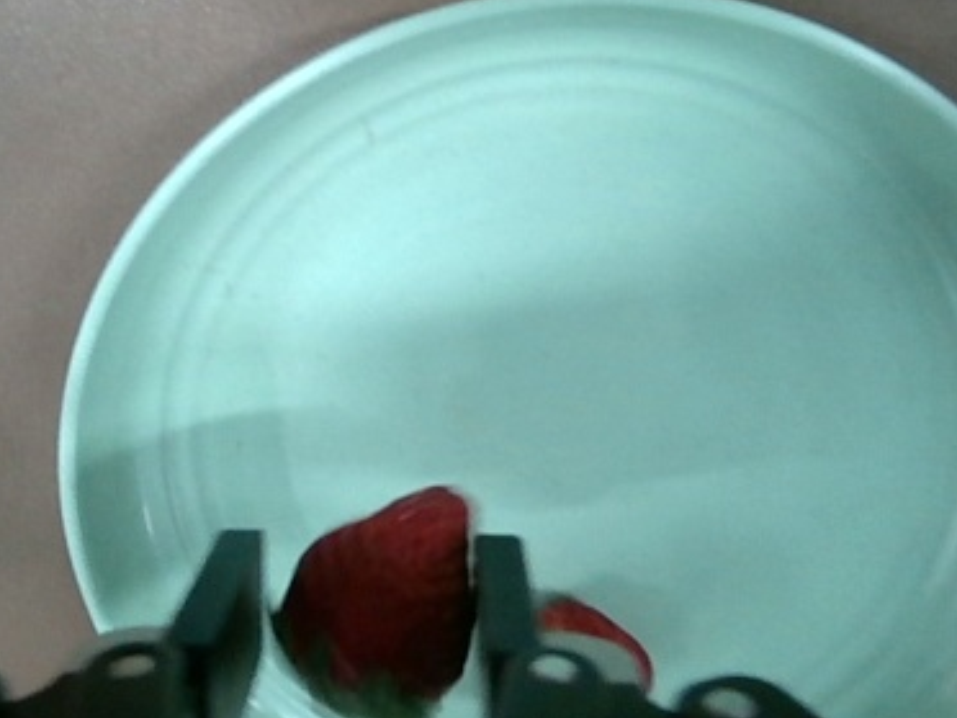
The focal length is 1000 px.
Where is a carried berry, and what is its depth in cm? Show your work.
Location: (379, 600)
Opposite edges: (375, 513), (375, 703)
Size in pixels = 703 - 513 = 190 px
Physical size ≈ 2.7 cm
Distance = focal length * physical size / size in pixels = 1000 * 2.7 / 190 = 14.2 cm
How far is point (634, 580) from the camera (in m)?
0.220
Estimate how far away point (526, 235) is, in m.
0.197
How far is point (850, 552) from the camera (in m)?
0.214
